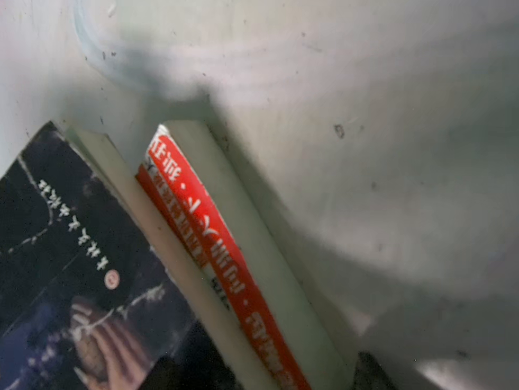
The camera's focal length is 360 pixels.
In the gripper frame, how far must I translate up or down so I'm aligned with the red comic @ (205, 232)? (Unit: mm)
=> The gripper should go 28 millimetres up.
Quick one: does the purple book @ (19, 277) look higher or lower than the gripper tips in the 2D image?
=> In the 2D image, the purple book @ (19, 277) appears higher than the gripper tips.
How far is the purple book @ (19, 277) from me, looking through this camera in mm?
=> That's 108 millimetres.
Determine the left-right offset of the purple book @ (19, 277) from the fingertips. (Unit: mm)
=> Something like 72 millimetres to the left.
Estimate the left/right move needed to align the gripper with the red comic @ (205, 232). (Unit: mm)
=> 15 millimetres to the left, more or less.
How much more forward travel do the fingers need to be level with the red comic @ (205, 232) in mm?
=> Approximately 19 millimetres.
